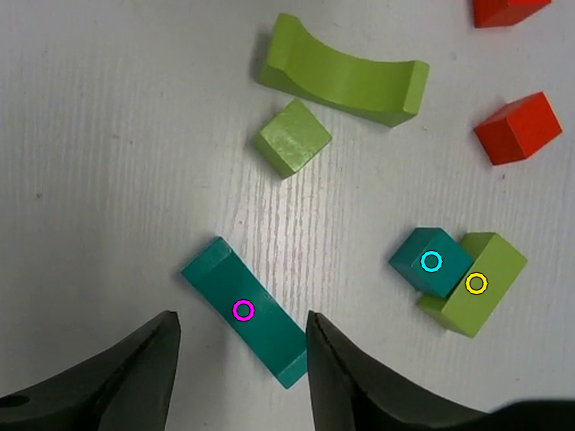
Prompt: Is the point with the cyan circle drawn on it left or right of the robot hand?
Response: Right!

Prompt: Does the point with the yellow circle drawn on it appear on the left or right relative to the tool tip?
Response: It's right for the point with the yellow circle drawn on it.

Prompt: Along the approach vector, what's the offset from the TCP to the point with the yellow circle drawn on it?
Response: About 5.6cm.

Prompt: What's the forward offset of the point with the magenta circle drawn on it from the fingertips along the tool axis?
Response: About 4.2cm, forward only.

